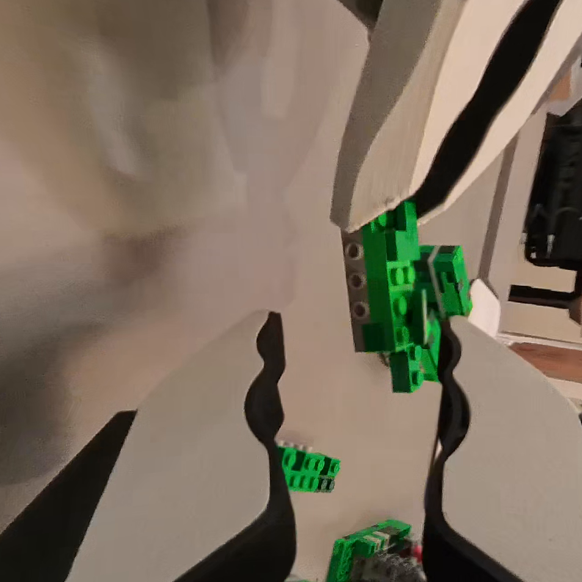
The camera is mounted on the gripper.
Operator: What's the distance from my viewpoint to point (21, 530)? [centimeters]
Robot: The depth is 7.2 centimeters.
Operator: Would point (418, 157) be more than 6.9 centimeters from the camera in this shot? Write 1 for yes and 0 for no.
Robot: 1
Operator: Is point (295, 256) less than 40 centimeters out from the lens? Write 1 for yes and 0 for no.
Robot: 1
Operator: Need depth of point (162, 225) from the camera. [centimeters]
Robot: Maybe 14.9 centimeters.
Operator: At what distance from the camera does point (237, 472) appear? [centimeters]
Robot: Roughly 7.8 centimeters.
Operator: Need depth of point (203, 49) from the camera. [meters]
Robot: Depth: 0.156 meters.
